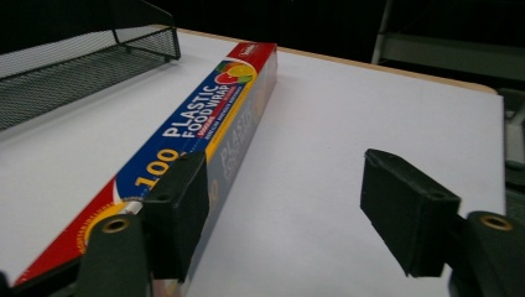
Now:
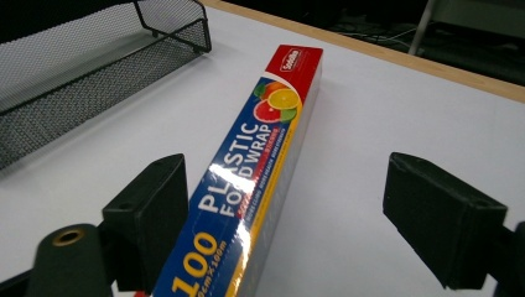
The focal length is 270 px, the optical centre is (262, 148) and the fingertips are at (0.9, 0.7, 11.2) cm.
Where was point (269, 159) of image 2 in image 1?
[226, 103]
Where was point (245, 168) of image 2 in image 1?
[206, 110]
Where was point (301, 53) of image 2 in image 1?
[257, 46]
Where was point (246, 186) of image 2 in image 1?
[206, 120]
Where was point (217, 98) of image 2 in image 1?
[185, 90]
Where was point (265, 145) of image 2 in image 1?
[224, 96]
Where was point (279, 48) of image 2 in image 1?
[238, 44]
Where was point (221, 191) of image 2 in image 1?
[183, 124]
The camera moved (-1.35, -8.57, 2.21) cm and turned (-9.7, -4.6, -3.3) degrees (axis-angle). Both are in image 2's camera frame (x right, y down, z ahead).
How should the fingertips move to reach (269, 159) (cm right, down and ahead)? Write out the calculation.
Same point in image 1: (226, 103)
Lens distortion: small
Without the rotation = (226, 103) rotated by (9.7, 4.6, 3.3) degrees = (251, 53)
Disparity in y = 53 - 159 = -106 px
Pixels from centre = 53 - 148 = -95 px
Depth = (focal length * move down - pixels from centre * move ahead) / disparity = (270 * (-8.57) - (-95) * 2.21) / (-106) = (-2313.9 - (-209.95)) / (-106) = -2103.95 / (-106) = 19.8 cm
Right of the camera = (x - centre x) * depth / focal length = (269 - 262) * 19.8 / 270 = 0.5 cm
Down from the camera = (y - centre y) * depth / focal length = (159 - 148) * 19.8 / 270 = 0.8 cm
From the fingertips = (right, down, depth) - fingertips = (0.5, 0.8, 19.8) - (0.9, 0.7, 11.2) = (-0.4, 0.1, 8.6) cm
If I closed now, would that point be between the fingertips? no
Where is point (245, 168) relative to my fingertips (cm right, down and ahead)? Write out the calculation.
Same point in image 1: (206, 110)
Lens distortion: small
Without the rotation = (206, 110) rotated by (9.7, 4.6, 3.3) degrees = (230, 60)
Disparity in y = 60 - 168 = -108 px
Pixels from centre = 60 - 148 = -88 px
Depth = (focal length * move down - pixels from centre * move ahead) / disparity = (270 * (-8.57) - (-88) * 2.21) / (-108) = (-2313.9 - (-194.48)) / (-108) = -2119.42 / (-108) = 19.6 cm
Right of the camera = (x - centre x) * depth / focal length = (245 - 262) * 19.6 / 270 = -1.2 cm
Down from the camera = (y - centre y) * depth / focal length = (168 - 148) * 19.6 / 270 = 1.5 cm
From the fingertips = (right, down, depth) - fingertips = (-1.2, 1.5, 19.6) - (0.9, 0.7, 11.2) = (-2.1, 0.8, 8.4) cm
If I closed now, would that point be between the fingertips? no
